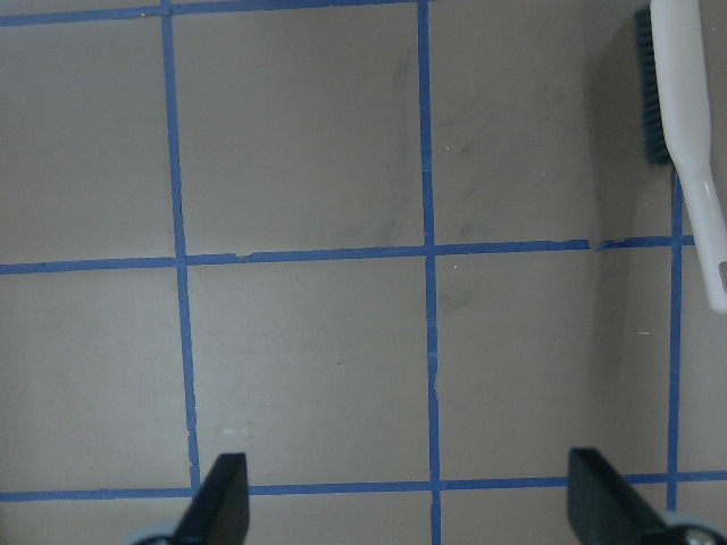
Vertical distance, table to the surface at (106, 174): 0 cm
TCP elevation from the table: 36 cm
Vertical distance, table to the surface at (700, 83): 5 cm
